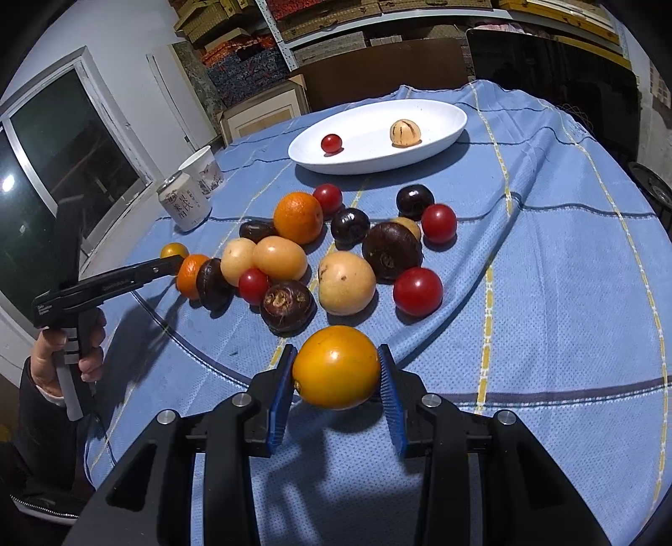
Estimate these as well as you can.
[INFO] the spot at pixel (391, 208) z-depth: 231 millimeters
[INFO] the spot at pixel (426, 419) depth (from camera): 69 millimeters
[INFO] d_depth(the spot at pixel (429, 214), the spot at pixel (245, 467)): 125 millimeters
[INFO] the spot at pixel (426, 133) z distance from camera: 301 millimeters
[INFO] d(the spot at pixel (245, 467), the spot at pixel (426, 419)): 54 millimeters
